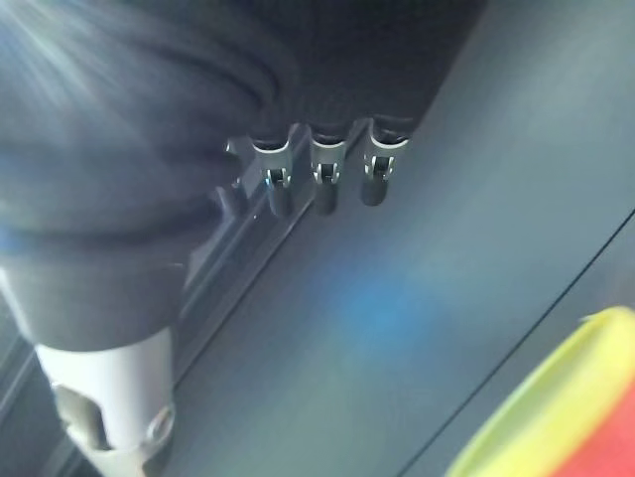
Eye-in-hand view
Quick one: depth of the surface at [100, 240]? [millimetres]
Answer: 51mm
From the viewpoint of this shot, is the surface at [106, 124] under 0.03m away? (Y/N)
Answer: N
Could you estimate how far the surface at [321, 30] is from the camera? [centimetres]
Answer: 5.7cm
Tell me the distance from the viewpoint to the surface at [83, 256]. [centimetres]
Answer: 5.2cm
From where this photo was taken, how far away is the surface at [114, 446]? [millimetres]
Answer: 76mm
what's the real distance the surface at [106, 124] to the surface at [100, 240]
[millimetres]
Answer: 19mm
